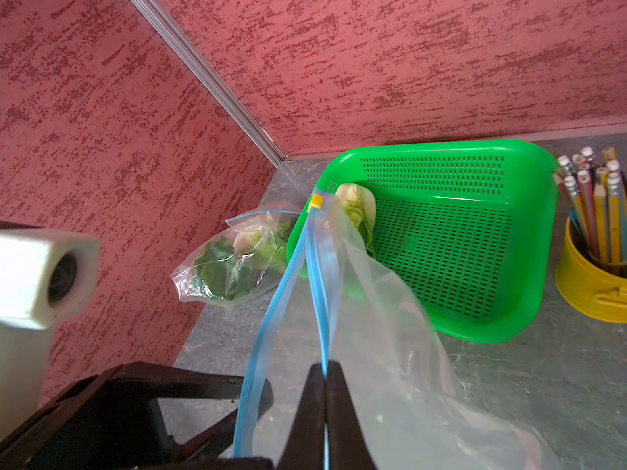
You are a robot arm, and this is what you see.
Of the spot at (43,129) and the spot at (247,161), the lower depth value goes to the spot at (43,129).
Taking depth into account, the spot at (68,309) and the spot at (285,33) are 56.0 cm apart.
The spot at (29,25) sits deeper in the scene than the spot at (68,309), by 34.8 cm.
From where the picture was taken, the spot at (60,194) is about 51.3 cm away.
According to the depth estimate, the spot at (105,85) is 54.7 cm from the camera.
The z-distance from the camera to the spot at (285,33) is 51.1 cm.
